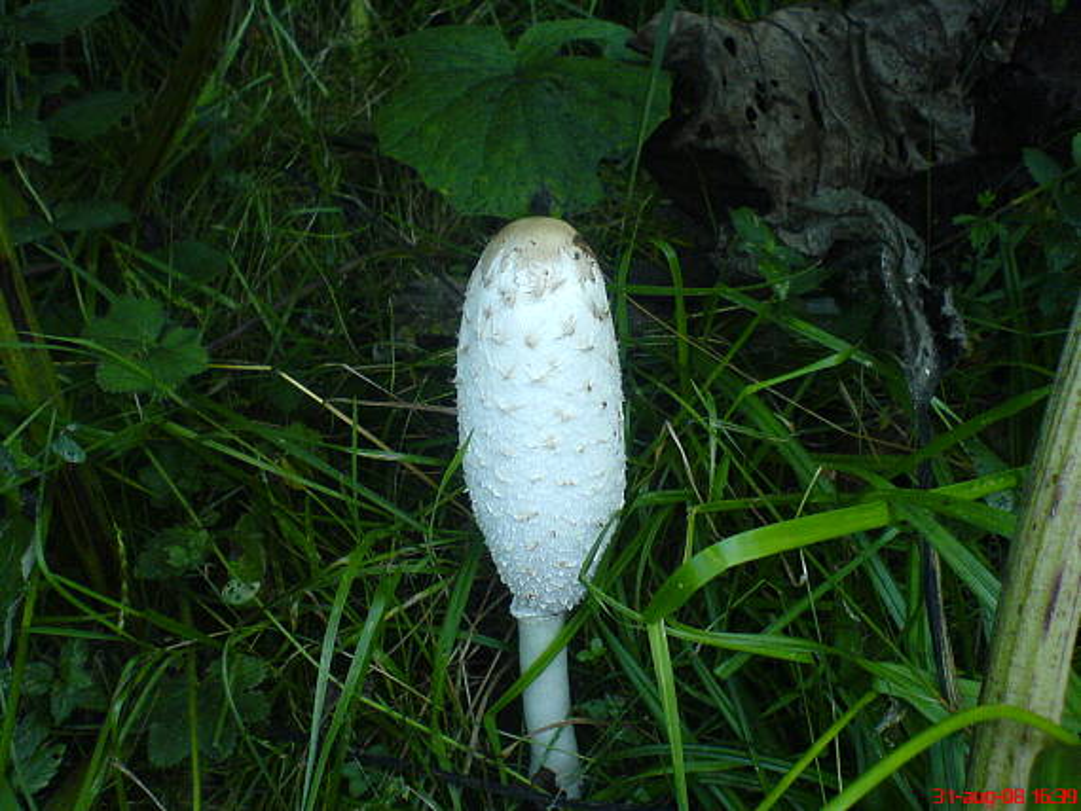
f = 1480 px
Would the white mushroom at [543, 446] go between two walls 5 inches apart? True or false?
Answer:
true
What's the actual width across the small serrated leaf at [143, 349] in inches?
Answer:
approximately 1.9 inches
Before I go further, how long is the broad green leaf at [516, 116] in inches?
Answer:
approximately 4.4 inches
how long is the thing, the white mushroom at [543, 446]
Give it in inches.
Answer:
approximately 7.4 inches
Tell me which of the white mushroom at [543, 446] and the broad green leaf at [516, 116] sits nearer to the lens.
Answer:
the white mushroom
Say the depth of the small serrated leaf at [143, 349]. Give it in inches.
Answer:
approximately 22.5 inches
